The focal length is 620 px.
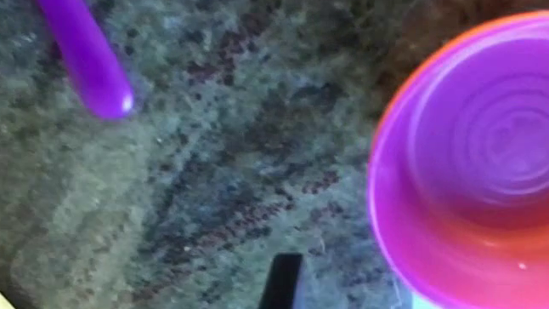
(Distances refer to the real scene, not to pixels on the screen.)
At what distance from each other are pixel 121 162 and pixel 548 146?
18.6 centimetres

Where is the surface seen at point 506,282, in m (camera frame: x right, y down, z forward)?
(0.096, 0.053, 0.246)

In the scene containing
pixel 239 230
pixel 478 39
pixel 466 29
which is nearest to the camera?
pixel 478 39

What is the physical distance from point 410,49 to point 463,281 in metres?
0.096

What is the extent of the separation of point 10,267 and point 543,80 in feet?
0.875

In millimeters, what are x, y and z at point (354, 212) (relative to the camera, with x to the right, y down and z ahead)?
(37, 26, 281)

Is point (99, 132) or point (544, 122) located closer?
point (544, 122)

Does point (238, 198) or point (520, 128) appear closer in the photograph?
point (520, 128)

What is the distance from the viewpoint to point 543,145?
0.248 meters

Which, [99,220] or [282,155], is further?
[99,220]

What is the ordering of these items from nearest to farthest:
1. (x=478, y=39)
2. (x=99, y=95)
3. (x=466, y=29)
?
1. (x=478, y=39)
2. (x=466, y=29)
3. (x=99, y=95)

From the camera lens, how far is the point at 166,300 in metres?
0.321

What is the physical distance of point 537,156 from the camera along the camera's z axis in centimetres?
25.1

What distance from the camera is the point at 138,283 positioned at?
1.045 feet

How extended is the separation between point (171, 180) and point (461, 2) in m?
0.147

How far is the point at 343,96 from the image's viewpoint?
259 mm

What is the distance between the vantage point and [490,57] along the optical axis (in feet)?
0.756

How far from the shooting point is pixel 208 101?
0.270 metres

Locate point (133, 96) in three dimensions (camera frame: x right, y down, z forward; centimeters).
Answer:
(-5.8, -2.3, 27.1)

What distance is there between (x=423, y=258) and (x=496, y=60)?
3.22 inches

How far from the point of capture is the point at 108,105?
0.272 meters

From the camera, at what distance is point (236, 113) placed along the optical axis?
271 millimetres
